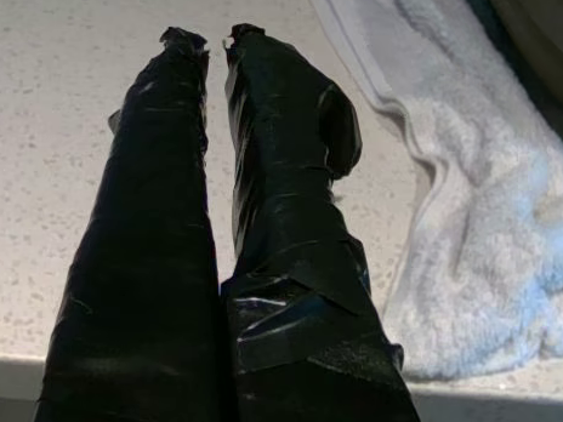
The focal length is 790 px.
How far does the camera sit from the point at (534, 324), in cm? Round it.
38cm
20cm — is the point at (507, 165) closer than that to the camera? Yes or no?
no
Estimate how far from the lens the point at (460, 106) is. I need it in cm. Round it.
45cm
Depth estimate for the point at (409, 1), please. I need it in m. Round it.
0.50m
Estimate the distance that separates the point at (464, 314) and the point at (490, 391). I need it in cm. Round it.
3cm
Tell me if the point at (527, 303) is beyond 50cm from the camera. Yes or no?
no
